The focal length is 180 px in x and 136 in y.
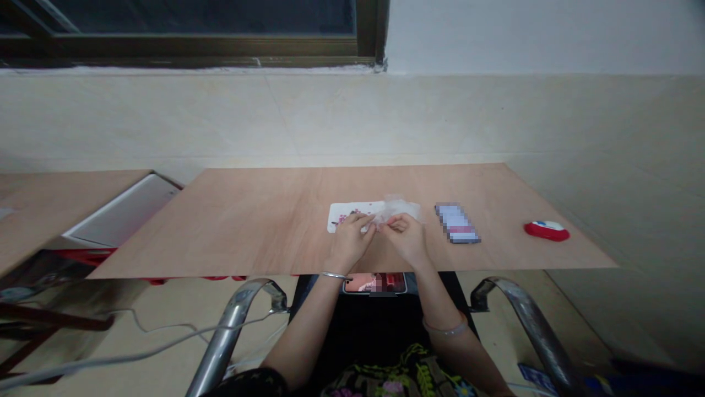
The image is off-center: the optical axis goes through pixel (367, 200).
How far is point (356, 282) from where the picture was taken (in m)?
0.429

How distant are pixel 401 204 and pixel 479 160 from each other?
0.432 meters

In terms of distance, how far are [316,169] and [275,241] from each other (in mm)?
418

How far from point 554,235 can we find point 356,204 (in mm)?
531

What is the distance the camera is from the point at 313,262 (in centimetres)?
43.5

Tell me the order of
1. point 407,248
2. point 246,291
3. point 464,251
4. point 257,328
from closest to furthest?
1. point 407,248
2. point 246,291
3. point 464,251
4. point 257,328

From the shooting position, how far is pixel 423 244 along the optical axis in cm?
28.6

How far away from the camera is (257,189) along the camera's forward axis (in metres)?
0.629

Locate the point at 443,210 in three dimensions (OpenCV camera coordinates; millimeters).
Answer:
(226, 39, 534)

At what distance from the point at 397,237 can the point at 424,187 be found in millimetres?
389

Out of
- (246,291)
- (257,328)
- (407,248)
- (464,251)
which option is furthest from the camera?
(257,328)

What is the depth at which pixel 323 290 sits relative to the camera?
0.866 ft

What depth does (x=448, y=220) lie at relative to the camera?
0.511m

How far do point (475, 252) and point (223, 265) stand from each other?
601 mm

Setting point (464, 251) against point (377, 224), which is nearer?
point (377, 224)

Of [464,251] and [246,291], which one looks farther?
[464,251]

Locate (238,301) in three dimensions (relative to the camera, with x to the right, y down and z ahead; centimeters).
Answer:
(-22.8, 23.6, 31.8)

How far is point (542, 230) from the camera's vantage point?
46.9 centimetres

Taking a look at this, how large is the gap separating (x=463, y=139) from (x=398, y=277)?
2.046 feet

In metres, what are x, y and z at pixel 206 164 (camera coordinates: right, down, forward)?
(-0.622, -0.188, 0.695)

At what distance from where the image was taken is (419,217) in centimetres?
52.0

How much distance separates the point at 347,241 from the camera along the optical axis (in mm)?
292
